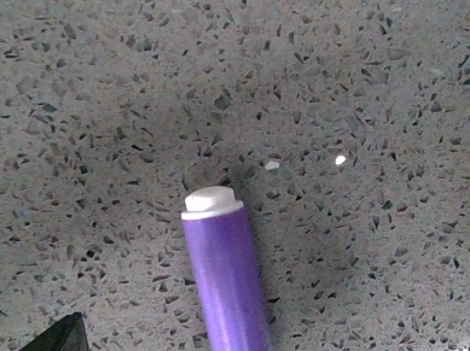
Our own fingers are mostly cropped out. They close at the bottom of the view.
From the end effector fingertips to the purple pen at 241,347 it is 1.9 centimeters.
